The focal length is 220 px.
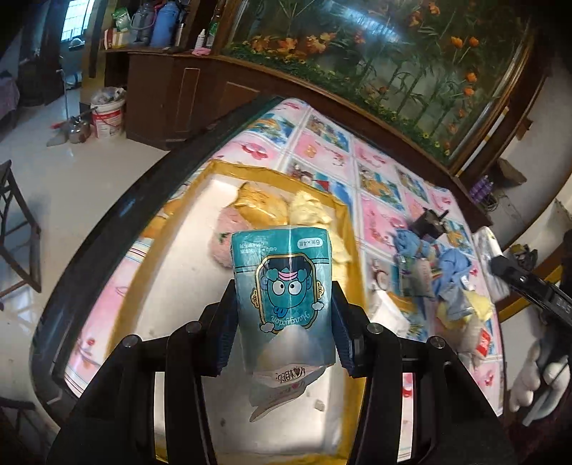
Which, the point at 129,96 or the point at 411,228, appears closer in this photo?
the point at 411,228

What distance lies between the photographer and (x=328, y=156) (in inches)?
18.02

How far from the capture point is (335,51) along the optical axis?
945 millimetres

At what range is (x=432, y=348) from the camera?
0.207ft

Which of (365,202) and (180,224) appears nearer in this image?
(180,224)

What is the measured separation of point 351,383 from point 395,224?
0.323 metres

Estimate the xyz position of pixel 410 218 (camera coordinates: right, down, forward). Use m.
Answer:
(0.290, -0.036, 0.442)

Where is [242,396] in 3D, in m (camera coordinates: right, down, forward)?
(-0.033, 0.130, 0.140)

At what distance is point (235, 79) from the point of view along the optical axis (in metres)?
1.099

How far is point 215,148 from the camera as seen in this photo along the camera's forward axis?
1.073ft

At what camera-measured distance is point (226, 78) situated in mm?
1097

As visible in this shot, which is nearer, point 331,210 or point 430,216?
point 331,210

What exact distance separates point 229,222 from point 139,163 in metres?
1.469

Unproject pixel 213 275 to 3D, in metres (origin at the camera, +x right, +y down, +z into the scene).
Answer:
(-0.066, 0.040, 0.200)

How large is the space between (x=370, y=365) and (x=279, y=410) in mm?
131

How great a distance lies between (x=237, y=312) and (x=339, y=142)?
0.551m

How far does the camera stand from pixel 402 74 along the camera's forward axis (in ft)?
3.119

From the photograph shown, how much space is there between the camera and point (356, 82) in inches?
42.30

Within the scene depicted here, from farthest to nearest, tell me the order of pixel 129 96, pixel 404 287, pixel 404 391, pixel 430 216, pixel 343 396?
pixel 129 96, pixel 430 216, pixel 404 287, pixel 404 391, pixel 343 396

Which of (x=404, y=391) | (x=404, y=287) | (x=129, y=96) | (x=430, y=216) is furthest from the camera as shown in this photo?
(x=129, y=96)

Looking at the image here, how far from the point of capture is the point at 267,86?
3.654 feet

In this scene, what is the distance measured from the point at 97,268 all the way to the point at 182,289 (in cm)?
9.5

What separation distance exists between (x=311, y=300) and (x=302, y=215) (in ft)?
0.483
